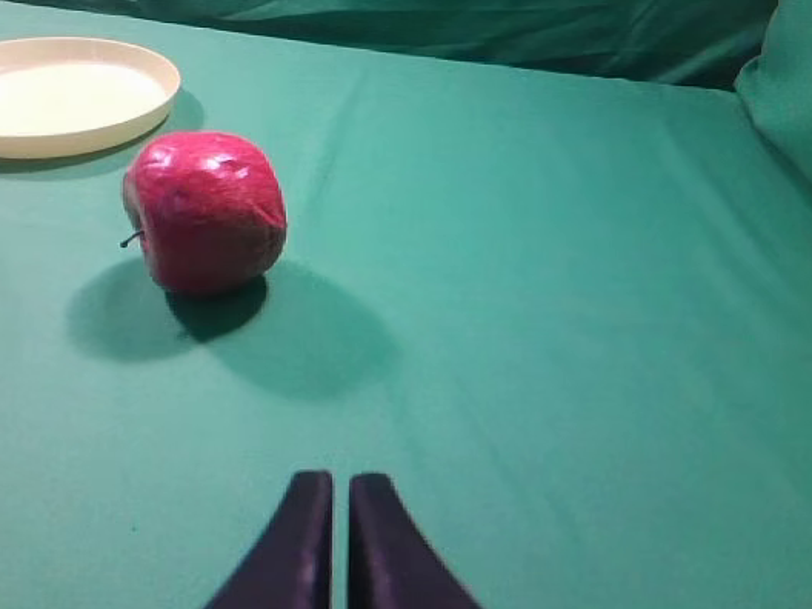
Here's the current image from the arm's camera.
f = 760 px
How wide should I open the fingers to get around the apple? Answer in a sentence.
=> I'd put it at 72 mm.
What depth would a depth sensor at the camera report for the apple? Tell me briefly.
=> Approximately 337 mm.
